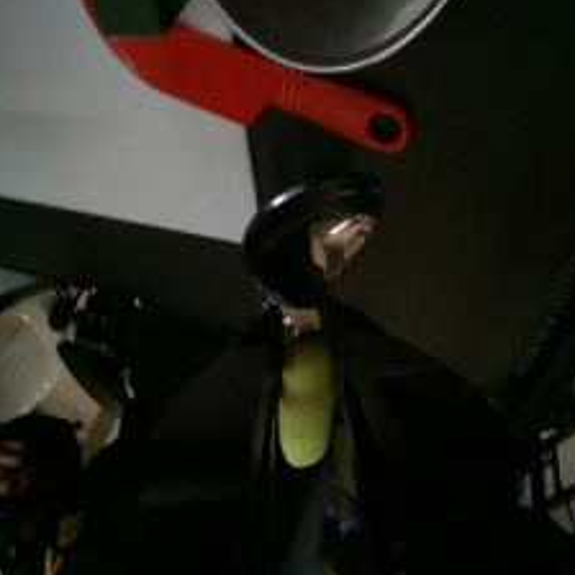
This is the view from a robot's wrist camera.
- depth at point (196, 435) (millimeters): 76
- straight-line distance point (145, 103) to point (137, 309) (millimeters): 222
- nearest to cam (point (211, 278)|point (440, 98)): point (440, 98)
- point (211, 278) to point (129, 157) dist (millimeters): 107
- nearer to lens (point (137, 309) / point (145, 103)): point (145, 103)
